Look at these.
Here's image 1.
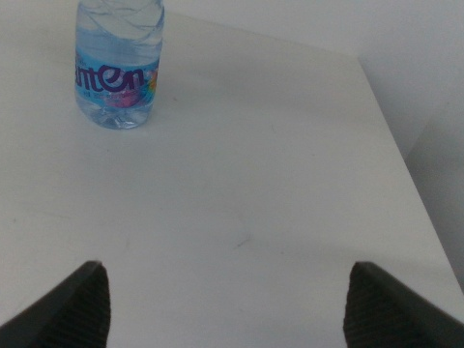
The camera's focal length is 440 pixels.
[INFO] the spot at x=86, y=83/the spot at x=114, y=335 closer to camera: the spot at x=114, y=335
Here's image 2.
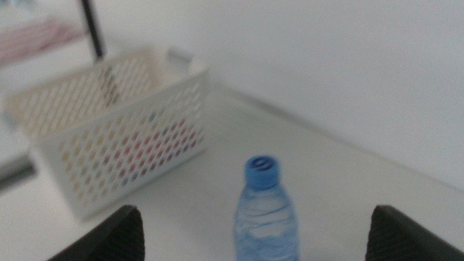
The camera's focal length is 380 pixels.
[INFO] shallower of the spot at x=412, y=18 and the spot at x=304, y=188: the spot at x=412, y=18
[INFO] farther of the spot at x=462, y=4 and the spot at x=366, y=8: the spot at x=366, y=8
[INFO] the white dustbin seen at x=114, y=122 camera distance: 0.49 meters
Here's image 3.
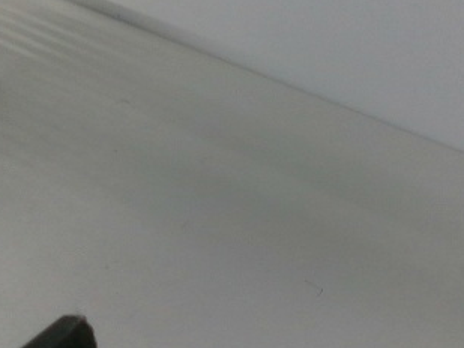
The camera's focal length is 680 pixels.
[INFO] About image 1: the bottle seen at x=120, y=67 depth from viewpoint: 0.33 meters
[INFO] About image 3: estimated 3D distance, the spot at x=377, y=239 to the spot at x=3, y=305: 0.26 meters
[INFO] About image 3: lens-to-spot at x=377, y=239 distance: 0.49 meters
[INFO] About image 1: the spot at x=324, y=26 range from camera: 0.60 meters
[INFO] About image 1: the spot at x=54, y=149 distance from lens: 0.33 meters
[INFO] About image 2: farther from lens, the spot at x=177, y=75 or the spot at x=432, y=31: the spot at x=177, y=75
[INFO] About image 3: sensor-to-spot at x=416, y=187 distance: 0.54 meters
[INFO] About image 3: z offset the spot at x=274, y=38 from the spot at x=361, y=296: 0.21 meters
